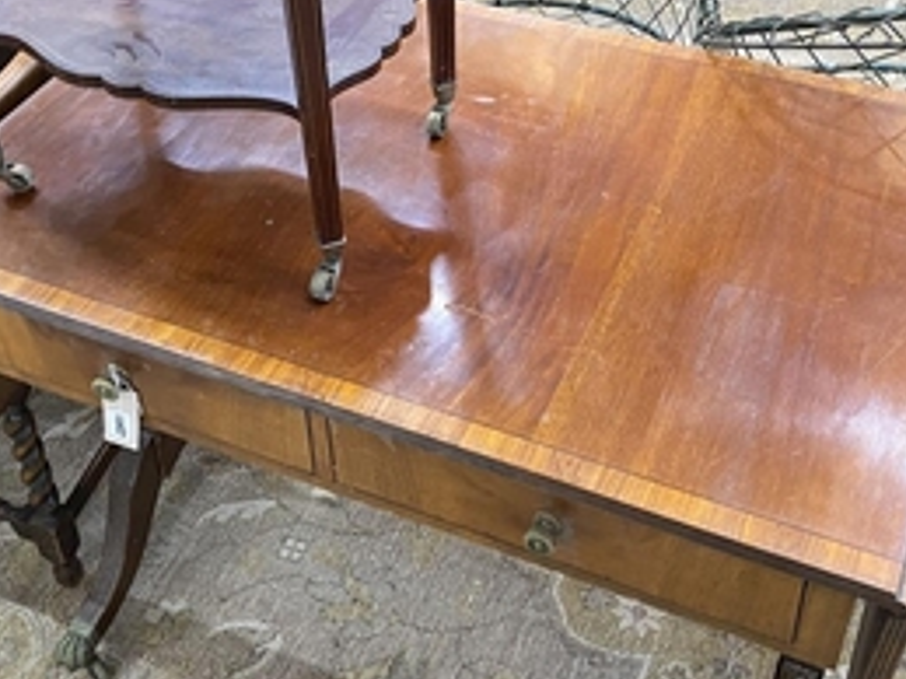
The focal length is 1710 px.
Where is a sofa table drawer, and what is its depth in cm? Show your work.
Pixel: (596, 540)
Edges: (316, 442), (841, 631)
Span in the image = √((841 − 316)² + (631 − 442)²) = 558 px
Real span ≈ 44.6 cm
Depth = focal length × real span ÷ span in the image = 1710 × 44.6 ÷ 558 = 136.7 cm
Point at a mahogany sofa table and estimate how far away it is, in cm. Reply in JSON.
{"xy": [522, 320], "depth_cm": 141.9}
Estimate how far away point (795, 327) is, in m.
1.408
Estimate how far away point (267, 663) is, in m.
1.862
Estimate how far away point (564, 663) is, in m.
1.859
